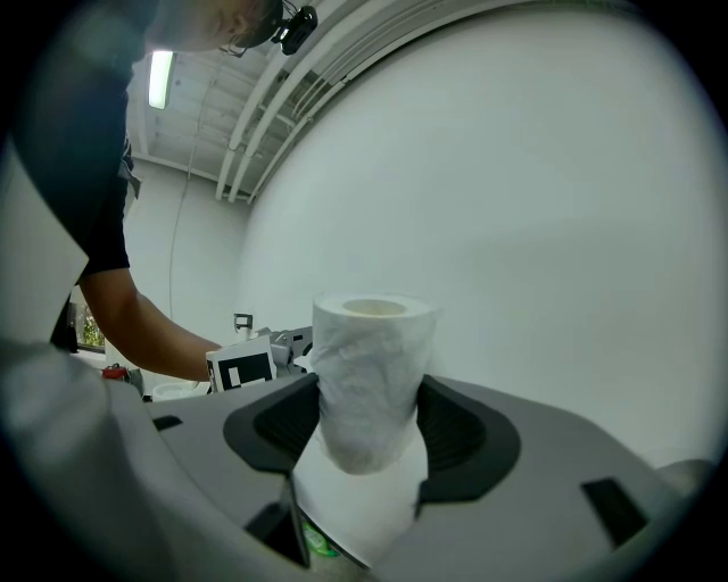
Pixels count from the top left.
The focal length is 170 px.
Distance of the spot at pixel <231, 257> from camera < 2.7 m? yes
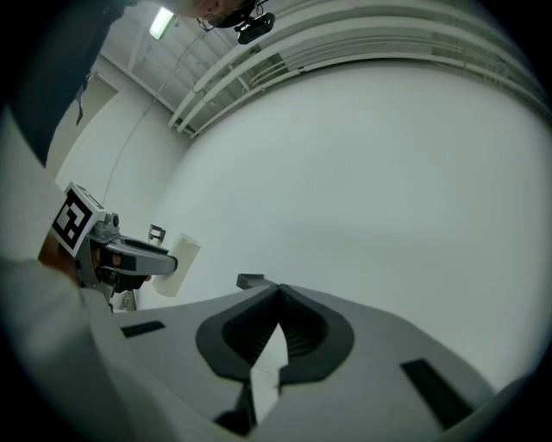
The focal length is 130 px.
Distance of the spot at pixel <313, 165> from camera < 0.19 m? no
